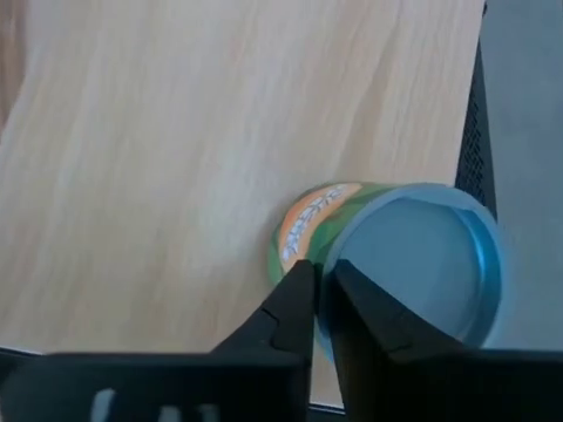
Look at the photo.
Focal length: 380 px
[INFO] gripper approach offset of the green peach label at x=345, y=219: 0.5 centimetres
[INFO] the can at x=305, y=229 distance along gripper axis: 2.3 centimetres
